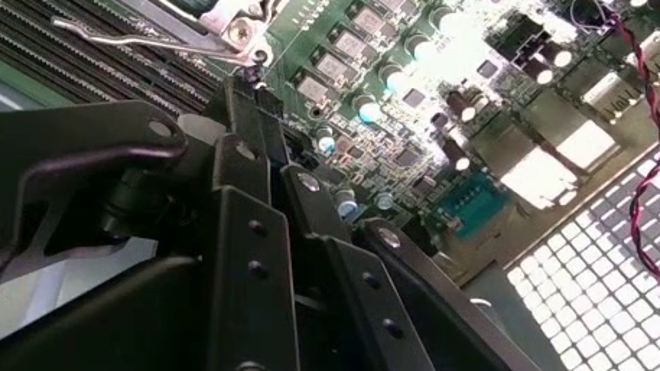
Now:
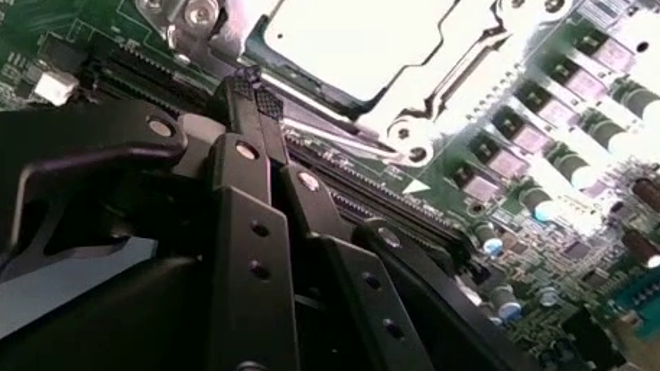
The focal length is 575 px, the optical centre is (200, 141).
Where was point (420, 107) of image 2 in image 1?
[257, 11]
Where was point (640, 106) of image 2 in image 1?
[438, 19]
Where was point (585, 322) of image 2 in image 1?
[416, 225]
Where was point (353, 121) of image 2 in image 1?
[198, 20]
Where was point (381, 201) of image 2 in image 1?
hidden
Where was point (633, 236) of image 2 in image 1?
[452, 146]
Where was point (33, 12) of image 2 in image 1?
out of view
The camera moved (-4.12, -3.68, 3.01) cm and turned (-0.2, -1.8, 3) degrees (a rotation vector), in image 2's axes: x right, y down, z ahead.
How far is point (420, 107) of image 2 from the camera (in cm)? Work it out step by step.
In image 1: (257, 11)
Lens distortion: small
Corrected for the turn = (257, 11) rotated by (0.2, 1.8, -3) degrees = (268, 5)
Parallax in x = 268 - 420 = -152 px
Pixels from centre = 268 - 200 = 68 px
Depth = (focal length * move right - pixels from centre * move ahead) / parallax = (575 * (-4.12) - 68 * 3.01) / (-152) = (-2369 - 204.68) / (-152) = -2573.68 / (-152) = 16.9 cm
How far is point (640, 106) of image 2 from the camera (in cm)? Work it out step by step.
In image 1: (438, 19)
Lens distortion: too large to triangulate
Depth ≈ 16.3 cm
